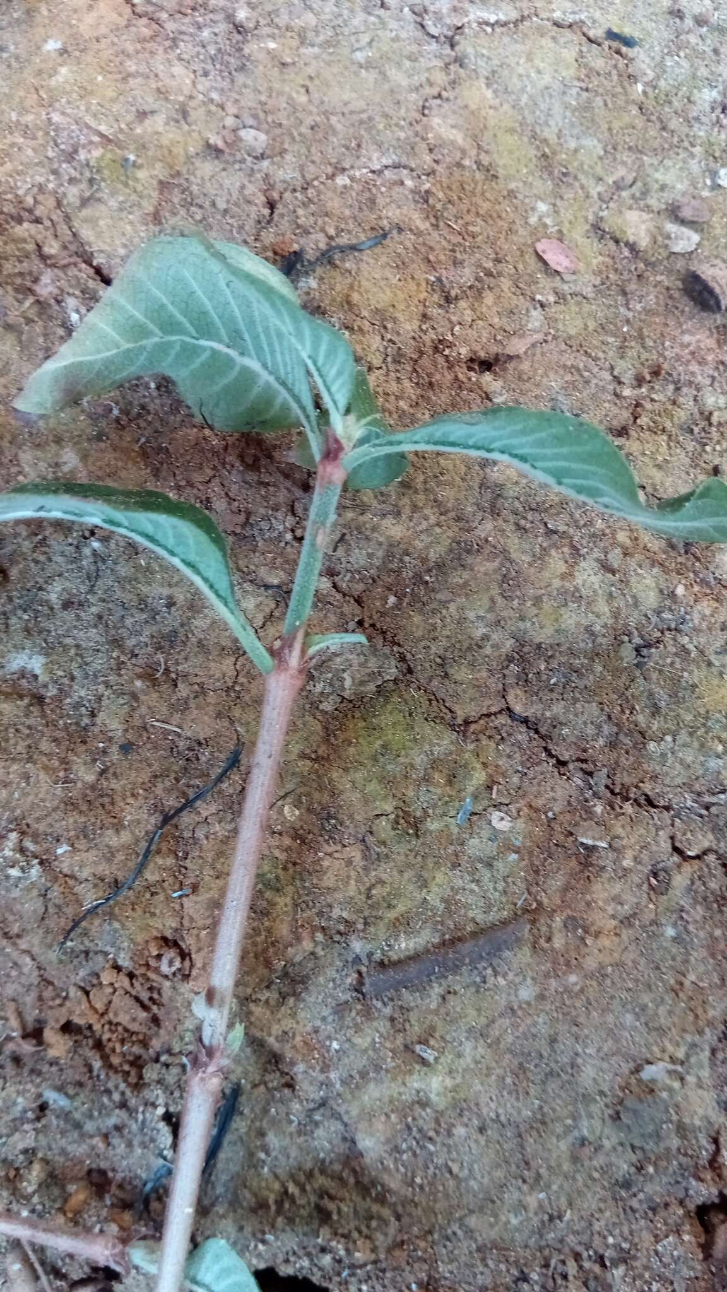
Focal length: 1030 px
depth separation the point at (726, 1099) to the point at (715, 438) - 1 inch.
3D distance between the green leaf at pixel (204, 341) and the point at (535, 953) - 4 inches.
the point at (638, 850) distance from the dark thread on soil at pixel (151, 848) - 3 inches.
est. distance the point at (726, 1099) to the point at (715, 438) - 4 inches.
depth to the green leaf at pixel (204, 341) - 6 inches.
